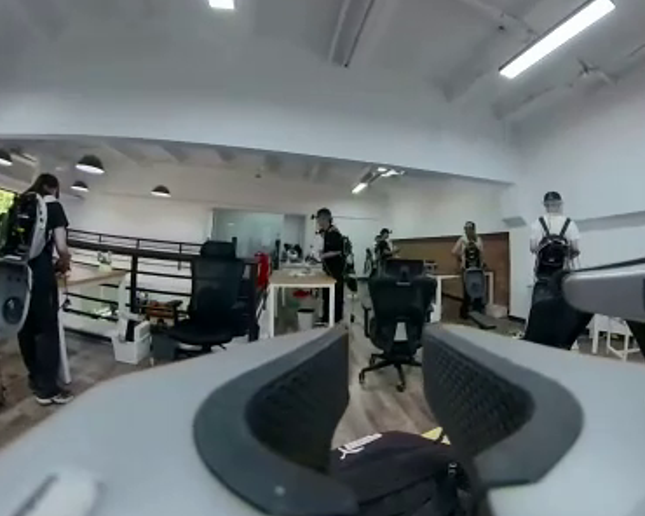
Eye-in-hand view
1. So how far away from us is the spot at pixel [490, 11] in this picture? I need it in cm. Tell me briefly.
116 cm or so.
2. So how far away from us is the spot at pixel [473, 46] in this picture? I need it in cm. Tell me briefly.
197 cm or so.
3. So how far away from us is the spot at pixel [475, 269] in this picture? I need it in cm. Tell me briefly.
376 cm or so.
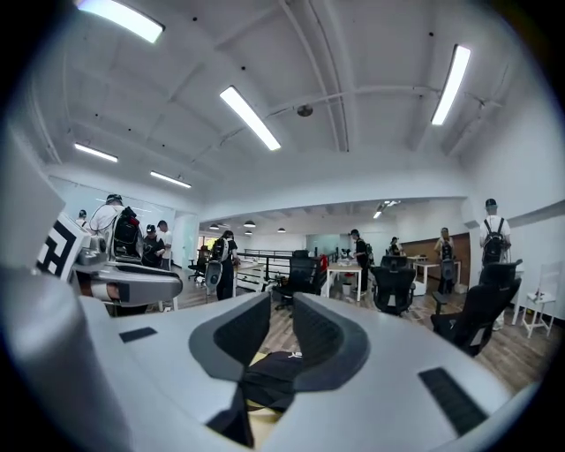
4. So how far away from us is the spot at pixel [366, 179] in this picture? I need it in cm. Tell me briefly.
243 cm or so.
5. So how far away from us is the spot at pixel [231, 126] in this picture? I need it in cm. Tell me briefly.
235 cm or so.
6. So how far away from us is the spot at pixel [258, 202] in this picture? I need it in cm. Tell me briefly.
352 cm or so.
